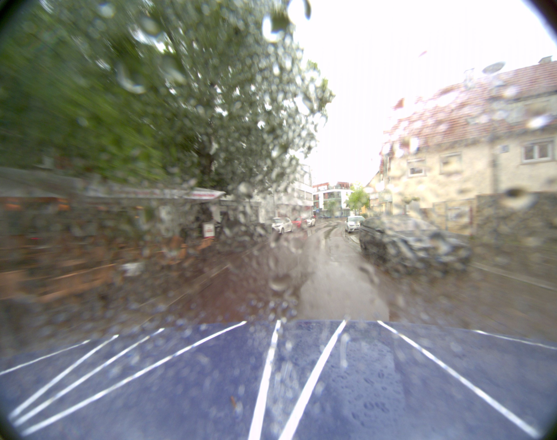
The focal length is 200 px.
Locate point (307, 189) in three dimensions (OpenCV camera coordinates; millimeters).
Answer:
(4940, -5758, 34842)

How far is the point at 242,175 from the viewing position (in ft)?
38.1

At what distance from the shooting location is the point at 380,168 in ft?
99.4

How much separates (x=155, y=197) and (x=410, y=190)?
1567 centimetres

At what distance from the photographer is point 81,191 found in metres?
4.67

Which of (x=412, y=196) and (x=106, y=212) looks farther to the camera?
(x=412, y=196)

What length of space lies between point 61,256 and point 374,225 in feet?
44.1

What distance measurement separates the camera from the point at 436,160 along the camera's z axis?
13.3m

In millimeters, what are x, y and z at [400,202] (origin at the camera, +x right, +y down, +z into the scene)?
(8989, -1428, 14487)

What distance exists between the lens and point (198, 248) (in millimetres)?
8247

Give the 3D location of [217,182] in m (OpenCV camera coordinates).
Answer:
(-3.36, -2.11, 10.54)

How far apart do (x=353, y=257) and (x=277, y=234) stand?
439 inches

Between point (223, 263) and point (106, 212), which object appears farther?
point (106, 212)

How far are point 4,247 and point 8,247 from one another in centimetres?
8

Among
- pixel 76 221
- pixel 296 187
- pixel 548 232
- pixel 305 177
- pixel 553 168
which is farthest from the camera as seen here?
pixel 305 177

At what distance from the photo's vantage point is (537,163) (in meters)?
11.1

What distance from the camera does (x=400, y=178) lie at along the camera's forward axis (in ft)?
47.2

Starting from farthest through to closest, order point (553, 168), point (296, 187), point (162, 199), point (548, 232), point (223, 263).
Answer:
point (296, 187), point (553, 168), point (548, 232), point (223, 263), point (162, 199)

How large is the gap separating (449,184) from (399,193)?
112 inches

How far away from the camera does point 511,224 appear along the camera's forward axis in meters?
8.13

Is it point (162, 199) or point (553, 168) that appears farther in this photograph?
point (553, 168)

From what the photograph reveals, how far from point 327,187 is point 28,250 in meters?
69.1

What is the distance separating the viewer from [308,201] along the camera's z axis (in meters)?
35.3
